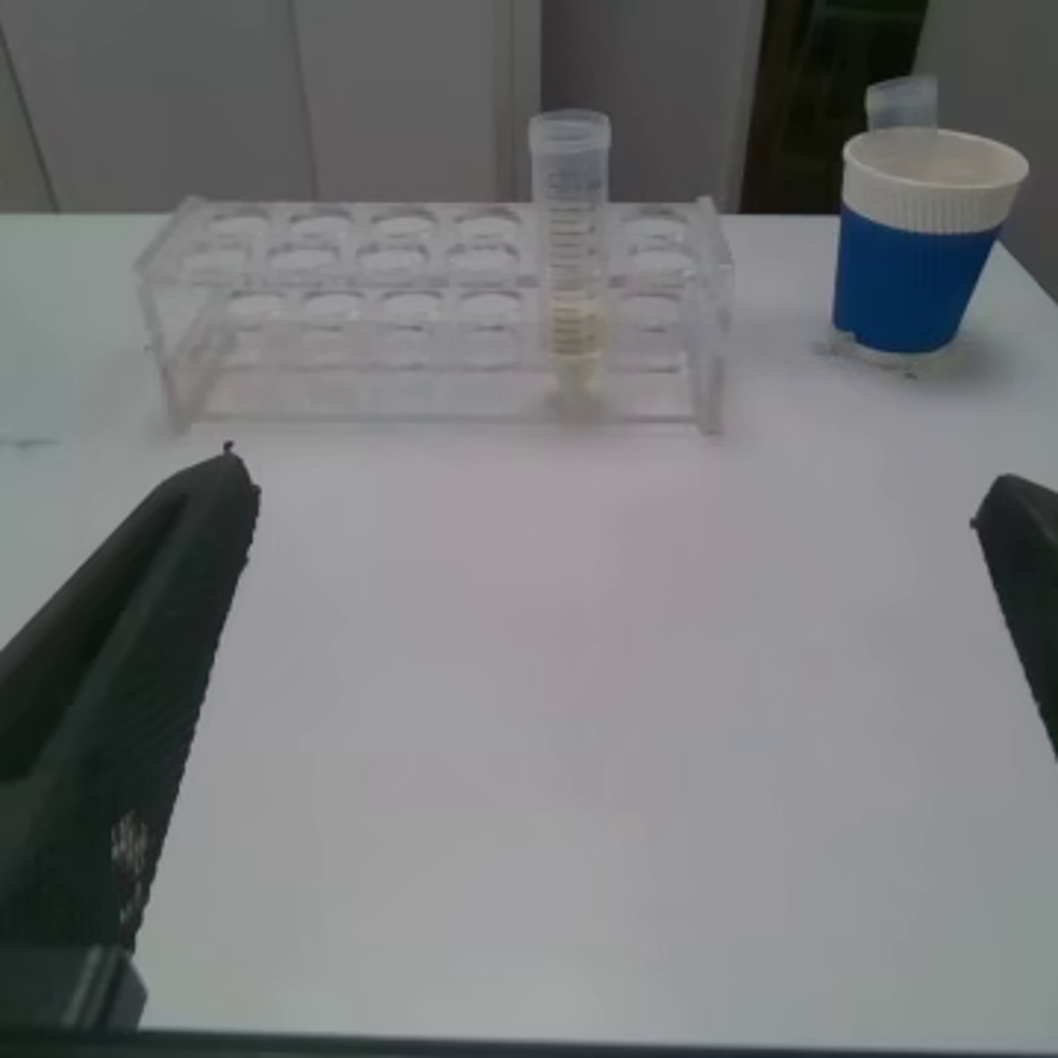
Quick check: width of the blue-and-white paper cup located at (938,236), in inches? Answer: 2.5
